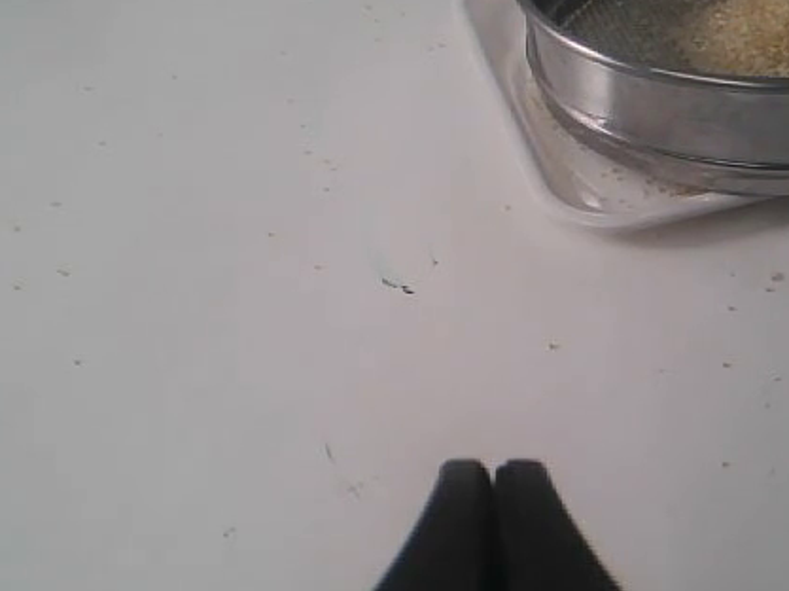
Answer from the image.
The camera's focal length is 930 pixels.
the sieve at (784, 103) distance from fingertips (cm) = 21.0
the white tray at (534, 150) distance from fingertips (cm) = 26.1
